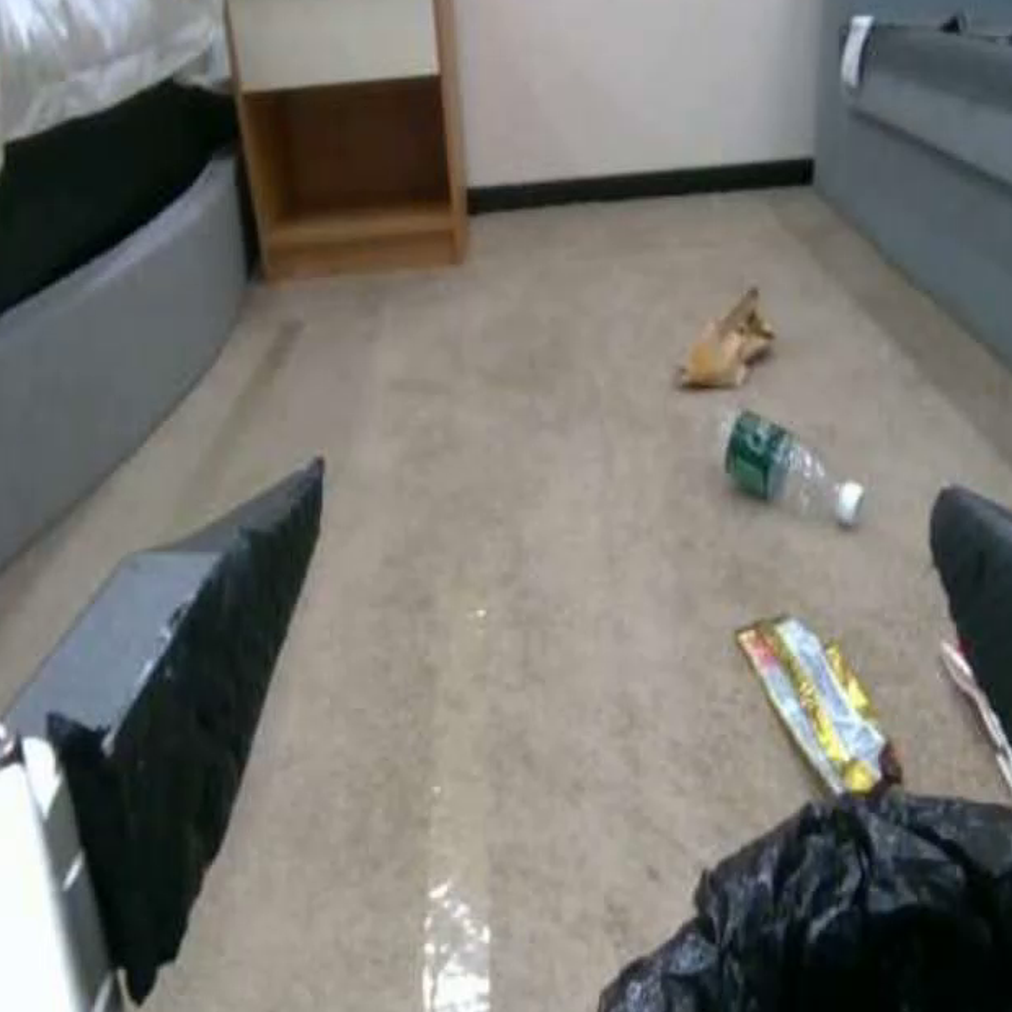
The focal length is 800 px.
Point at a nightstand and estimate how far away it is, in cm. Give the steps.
Pixel: (338, 36)
Opposite edges: (239, 120), (459, 103)
Size in pixels = sqrt((459 - 239)**2 + (120 - 103)**2) = 221 px
Real size ~ 41.5 cm
Distance = focal length * real size / size in pixels = 800 * 41.5 / 221 = 150.2 cm
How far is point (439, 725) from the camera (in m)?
0.670
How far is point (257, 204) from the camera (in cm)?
153.5
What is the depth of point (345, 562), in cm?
85.4
